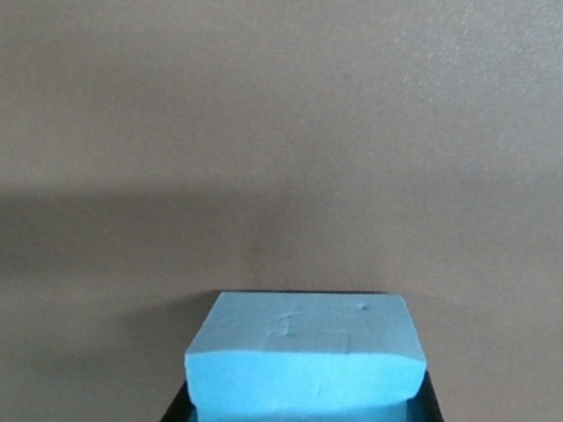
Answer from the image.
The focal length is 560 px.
From the camera, how far is the spot at (230,224)?
Options: 0.107 m | 0.058 m | 0.200 m
0.200 m
The spot at (375,369) or the spot at (175,253), farther from camera?
Options: the spot at (175,253) | the spot at (375,369)
the spot at (175,253)
Depth-wise, which is further back, the spot at (35,68) or the spot at (421,411)?
Options: the spot at (35,68) | the spot at (421,411)
the spot at (35,68)
Say the depth of the light blue block seen at (301,416).
Options: 0.013 m | 0.135 m | 0.062 m | 0.028 m
0.135 m
What's the depth to the spot at (413,396)?
Options: 0.136 m | 0.074 m
0.136 m
